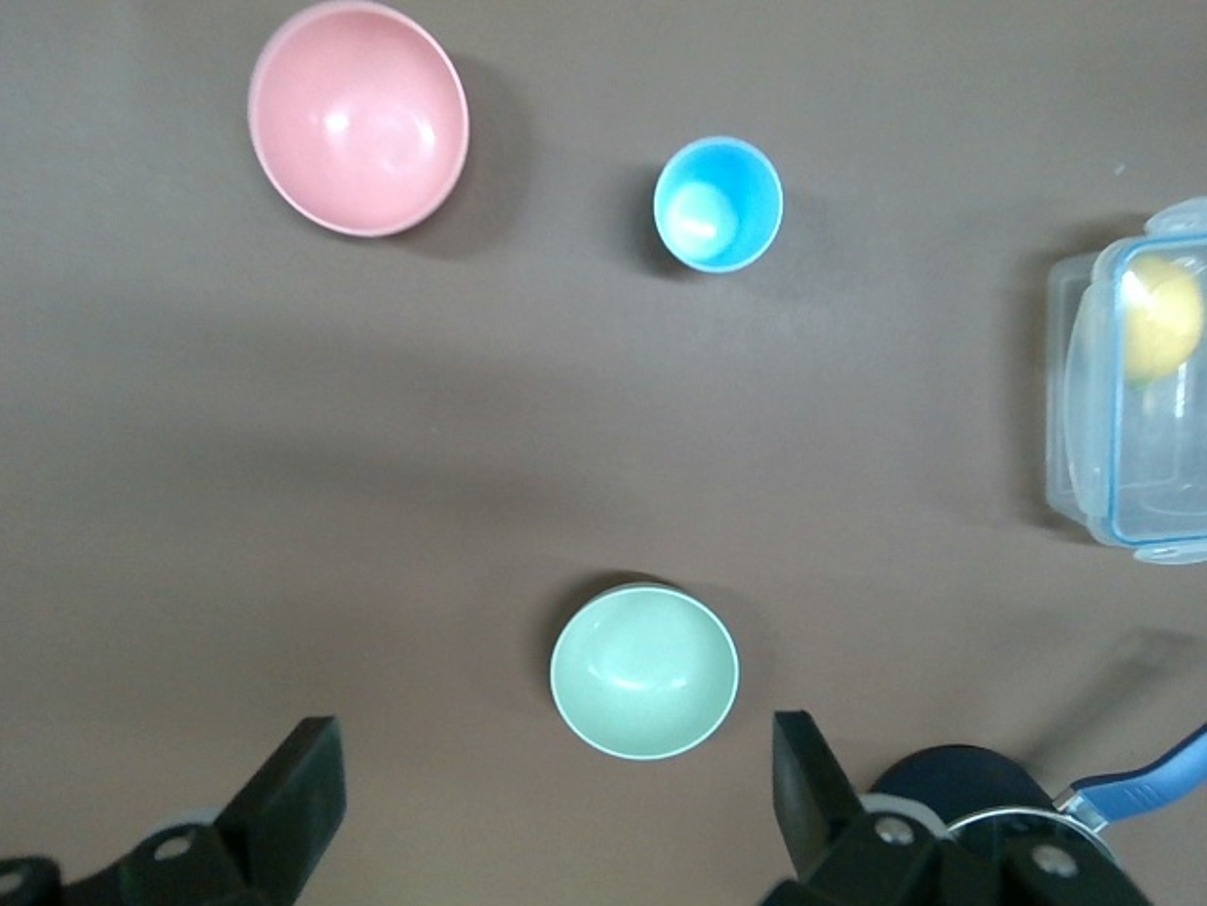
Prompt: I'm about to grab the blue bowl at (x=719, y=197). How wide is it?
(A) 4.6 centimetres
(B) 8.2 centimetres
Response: B

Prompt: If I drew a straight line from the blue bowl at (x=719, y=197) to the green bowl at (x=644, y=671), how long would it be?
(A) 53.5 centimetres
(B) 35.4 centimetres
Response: B

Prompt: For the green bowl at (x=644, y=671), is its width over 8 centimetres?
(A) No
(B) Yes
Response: B

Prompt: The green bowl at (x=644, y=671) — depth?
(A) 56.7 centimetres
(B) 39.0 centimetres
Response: A

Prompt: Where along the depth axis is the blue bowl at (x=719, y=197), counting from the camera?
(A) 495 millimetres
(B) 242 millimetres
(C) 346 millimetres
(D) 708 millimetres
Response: A

